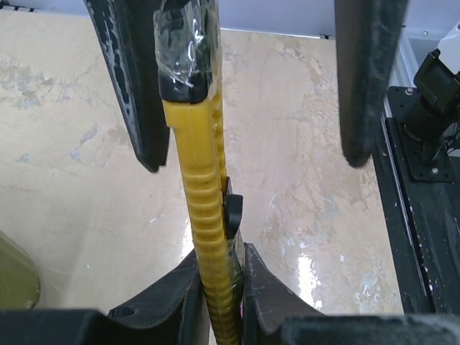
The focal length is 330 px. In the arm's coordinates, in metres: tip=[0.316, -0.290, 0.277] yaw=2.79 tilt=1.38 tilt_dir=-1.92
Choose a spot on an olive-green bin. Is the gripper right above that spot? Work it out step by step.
Olive-green bin: pixel (5, 276)
Spot straight below the gripper: (227, 248)
Offset right in the picture ≈ -0.205 m
Offset up in the picture ≈ 0.031 m (measured in the arm's xy plane; from this camera angle, the point appears below the landing spot)
Picture right, in the arm's axes = (cos(yaw), sin(yaw)) = (cos(2.79), sin(2.79)) = (-0.939, 0.344)
Picture up, in the arm's axes = (-sin(yaw), cos(yaw)) = (-0.344, -0.939)
Move = offset right * picture right + offset up * picture up = -0.205 * (-0.939, 0.344) + 0.031 * (-0.344, -0.939) = (0.182, -0.100) m
New position = tip + move = (0.316, -0.290) + (0.182, -0.100) = (0.498, -0.390) m
Distance to move = sqrt(0.182^2 + (-0.100)^2) = 0.208 m
Lined up (within 0.02 m)? 0.208 >= 0.02, so no
